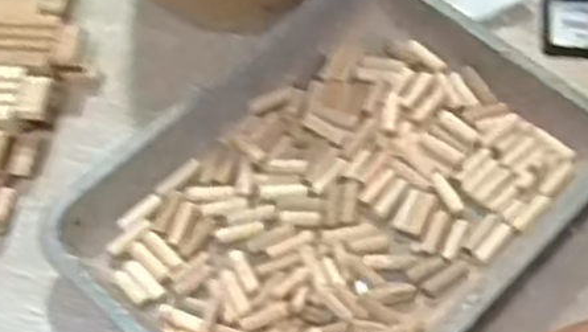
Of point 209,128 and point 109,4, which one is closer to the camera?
point 209,128

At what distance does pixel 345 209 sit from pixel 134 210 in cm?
16.6

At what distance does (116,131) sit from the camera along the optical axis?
2.721 feet

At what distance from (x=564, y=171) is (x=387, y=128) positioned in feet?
0.486

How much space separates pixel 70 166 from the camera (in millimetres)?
818

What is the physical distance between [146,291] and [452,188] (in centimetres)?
25.3

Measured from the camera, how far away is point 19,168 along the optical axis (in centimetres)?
79.9

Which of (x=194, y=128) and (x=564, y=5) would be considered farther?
(x=564, y=5)

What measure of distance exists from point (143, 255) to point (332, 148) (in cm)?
17.5

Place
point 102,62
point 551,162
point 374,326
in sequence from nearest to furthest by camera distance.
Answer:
point 374,326, point 551,162, point 102,62

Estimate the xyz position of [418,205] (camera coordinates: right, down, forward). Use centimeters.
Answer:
(9.9, 3.1, 77.0)

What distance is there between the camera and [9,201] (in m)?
0.781

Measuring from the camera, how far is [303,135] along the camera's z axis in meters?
0.806

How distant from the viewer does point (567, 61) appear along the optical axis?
852 millimetres

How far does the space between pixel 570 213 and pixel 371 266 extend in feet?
0.517

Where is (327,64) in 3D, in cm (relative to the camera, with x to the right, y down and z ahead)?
(2.9, -8.8, 84.7)

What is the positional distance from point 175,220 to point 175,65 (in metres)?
0.161

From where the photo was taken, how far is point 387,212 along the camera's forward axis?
0.771 meters

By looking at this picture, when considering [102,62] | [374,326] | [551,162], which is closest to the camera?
[374,326]

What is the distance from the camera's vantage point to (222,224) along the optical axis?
765 mm

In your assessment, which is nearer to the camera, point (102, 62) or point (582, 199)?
point (582, 199)

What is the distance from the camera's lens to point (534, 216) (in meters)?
0.760

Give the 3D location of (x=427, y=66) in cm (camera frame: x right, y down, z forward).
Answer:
(11.5, -8.6, 84.2)
